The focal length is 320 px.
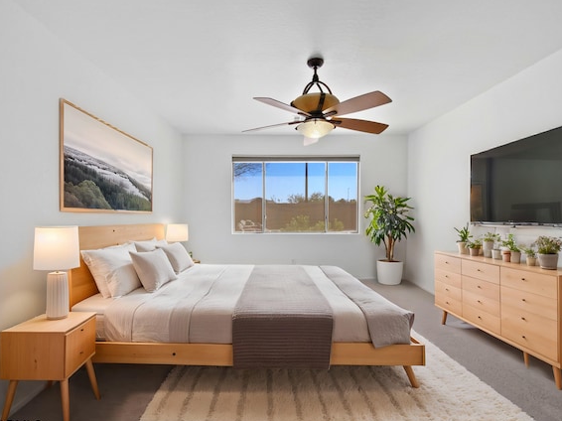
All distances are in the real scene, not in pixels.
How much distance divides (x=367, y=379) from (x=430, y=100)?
3.33m

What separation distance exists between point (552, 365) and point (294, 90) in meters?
3.35

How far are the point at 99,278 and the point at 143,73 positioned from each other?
2.02 metres

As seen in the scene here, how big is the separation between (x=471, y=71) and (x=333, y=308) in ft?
8.87

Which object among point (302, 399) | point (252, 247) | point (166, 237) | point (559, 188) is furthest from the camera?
point (252, 247)

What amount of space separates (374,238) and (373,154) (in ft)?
5.01

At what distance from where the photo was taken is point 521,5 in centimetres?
213

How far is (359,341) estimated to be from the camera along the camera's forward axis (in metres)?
2.21

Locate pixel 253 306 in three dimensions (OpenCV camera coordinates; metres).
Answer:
(-0.20, 0.71, 2.33)

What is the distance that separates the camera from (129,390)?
7.31ft

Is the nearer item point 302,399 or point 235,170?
point 302,399

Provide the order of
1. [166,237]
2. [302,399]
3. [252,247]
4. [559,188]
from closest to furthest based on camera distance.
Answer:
1. [302,399]
2. [559,188]
3. [166,237]
4. [252,247]

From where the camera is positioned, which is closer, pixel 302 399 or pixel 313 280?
pixel 302 399

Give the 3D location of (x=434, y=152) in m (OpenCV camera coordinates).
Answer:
(2.34, -0.89, 4.84)

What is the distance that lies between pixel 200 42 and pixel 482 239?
11.8 feet

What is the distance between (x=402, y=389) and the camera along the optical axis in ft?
7.31

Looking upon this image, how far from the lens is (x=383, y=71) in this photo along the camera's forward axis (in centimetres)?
314

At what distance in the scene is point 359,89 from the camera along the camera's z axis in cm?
359

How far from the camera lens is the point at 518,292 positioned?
102 inches

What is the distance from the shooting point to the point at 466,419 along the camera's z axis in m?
1.92

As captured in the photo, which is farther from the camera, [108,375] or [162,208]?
[162,208]

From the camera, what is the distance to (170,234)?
453cm

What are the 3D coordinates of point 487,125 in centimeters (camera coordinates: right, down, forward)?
(237, -98, 365)
